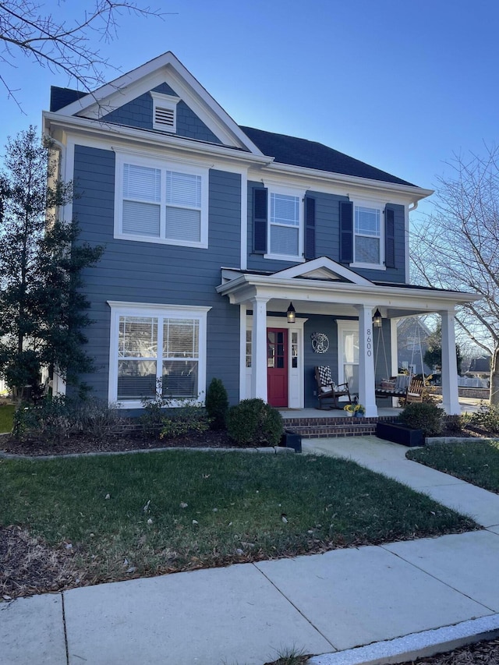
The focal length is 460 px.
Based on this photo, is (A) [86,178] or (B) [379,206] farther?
(B) [379,206]

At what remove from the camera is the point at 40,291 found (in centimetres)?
748

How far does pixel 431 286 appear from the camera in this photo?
1235 cm

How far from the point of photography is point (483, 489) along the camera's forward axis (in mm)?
6156

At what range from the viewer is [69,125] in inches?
338

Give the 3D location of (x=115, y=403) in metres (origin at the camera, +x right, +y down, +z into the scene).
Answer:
(-2.57, 1.36, 8.84)

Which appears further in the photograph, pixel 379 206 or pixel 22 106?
pixel 379 206

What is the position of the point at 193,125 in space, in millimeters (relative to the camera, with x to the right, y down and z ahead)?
(-1189, -4423, 9875)

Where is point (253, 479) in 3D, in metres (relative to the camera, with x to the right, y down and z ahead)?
(0.04, 1.84, 5.82)

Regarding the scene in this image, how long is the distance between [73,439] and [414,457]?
559 centimetres

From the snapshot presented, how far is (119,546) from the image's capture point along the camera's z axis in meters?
3.89

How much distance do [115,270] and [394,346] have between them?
7531mm

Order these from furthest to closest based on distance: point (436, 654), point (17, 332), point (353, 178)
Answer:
point (353, 178), point (17, 332), point (436, 654)

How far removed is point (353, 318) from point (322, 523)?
26.1 feet

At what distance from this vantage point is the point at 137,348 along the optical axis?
9164 millimetres

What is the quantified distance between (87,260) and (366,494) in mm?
5897

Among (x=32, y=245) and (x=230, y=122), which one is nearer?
(x=32, y=245)

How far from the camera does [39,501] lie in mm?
4832

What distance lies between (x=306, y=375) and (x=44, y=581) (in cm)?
866

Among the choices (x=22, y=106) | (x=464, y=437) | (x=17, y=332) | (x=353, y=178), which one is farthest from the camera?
(x=353, y=178)

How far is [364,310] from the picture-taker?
978cm

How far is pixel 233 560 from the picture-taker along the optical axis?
390cm

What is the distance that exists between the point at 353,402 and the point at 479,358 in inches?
1067
